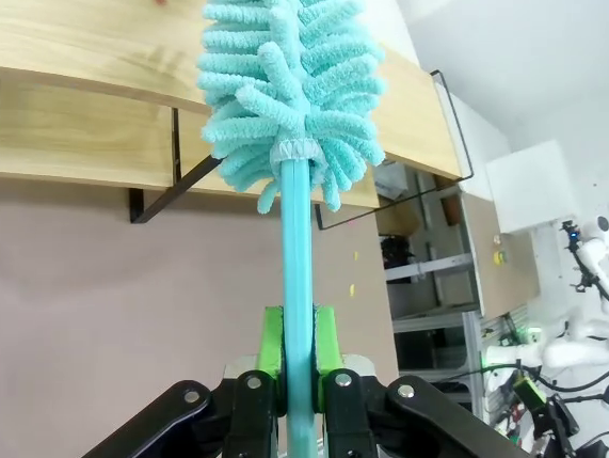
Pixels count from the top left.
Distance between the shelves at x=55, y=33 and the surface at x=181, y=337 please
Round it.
Estimated: 0.5 m.
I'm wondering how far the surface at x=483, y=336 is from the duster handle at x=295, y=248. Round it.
1.8 m or so.
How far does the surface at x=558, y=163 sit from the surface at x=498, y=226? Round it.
0.5 m or so.
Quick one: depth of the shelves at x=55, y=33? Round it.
It's about 0.2 m away.
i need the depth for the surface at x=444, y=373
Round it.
It's 1.7 m away.
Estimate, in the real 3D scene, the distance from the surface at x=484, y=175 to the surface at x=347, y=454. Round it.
Close to 2.2 m.
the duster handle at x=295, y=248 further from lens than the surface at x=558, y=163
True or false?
False.
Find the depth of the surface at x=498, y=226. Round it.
Depth: 1.9 m.
